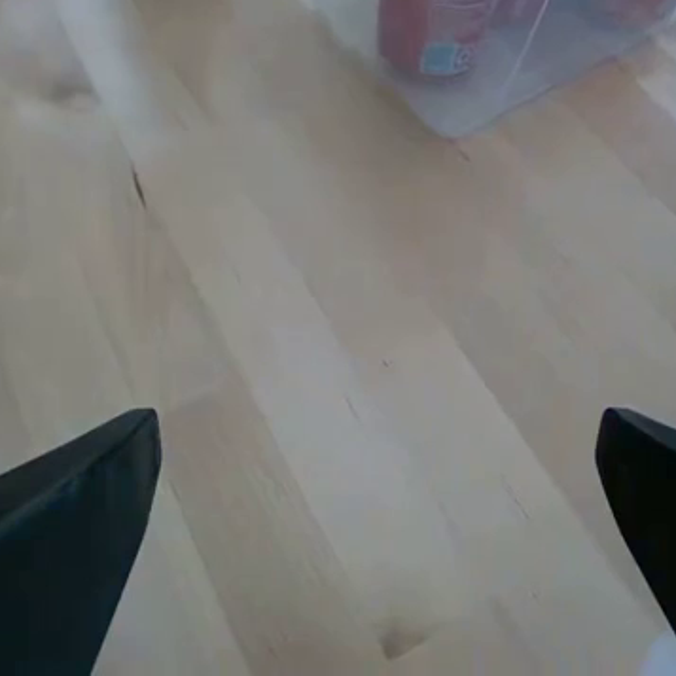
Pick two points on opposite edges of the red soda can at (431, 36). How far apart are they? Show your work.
Real size ≈ 5.9 cm
Opposite edges: (379, 36), (481, 36)
Apparent size = 481 − 379 = 102 px
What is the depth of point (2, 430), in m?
0.268
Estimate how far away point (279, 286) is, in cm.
30.0
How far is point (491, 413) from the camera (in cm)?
27.1
